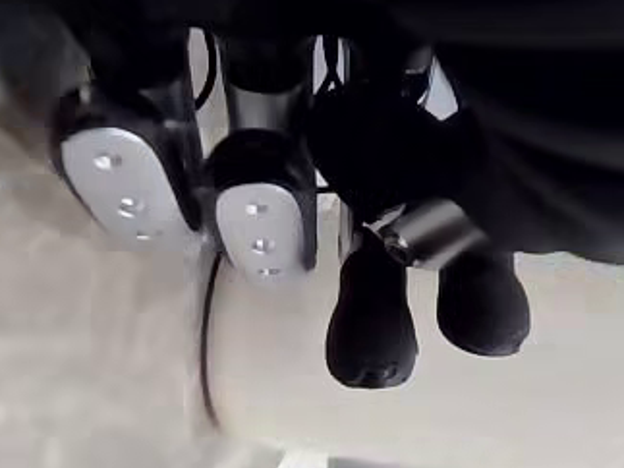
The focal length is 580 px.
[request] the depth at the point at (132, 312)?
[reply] 125 mm
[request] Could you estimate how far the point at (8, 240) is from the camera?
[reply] 92 mm
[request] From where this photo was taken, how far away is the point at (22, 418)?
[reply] 93 mm
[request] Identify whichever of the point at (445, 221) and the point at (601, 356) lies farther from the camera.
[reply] the point at (601, 356)
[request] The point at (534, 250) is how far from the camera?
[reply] 72 mm
